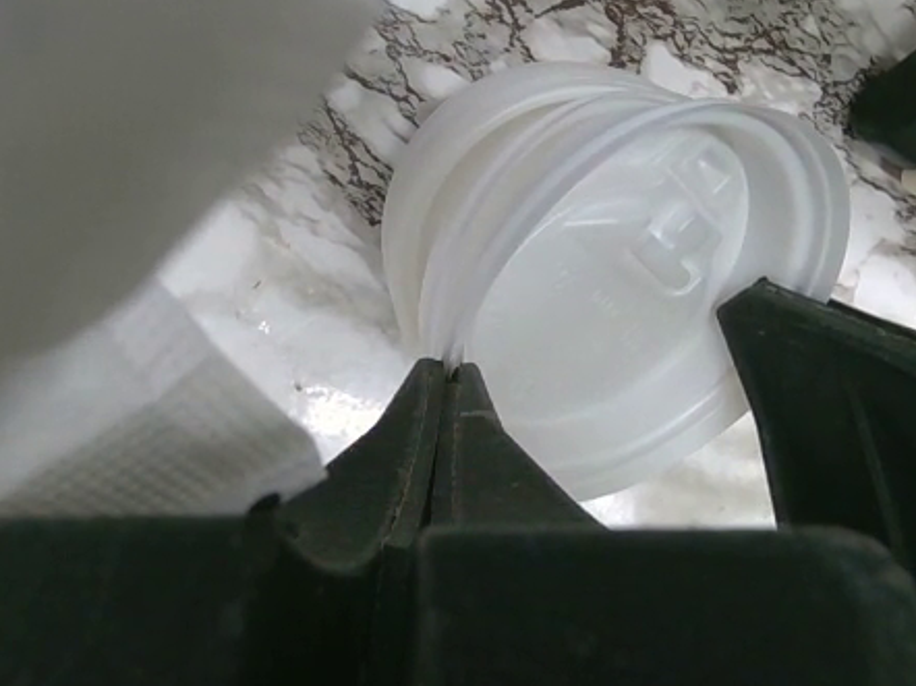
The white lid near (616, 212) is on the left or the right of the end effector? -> right
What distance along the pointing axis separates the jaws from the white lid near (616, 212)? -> 32 millimetres
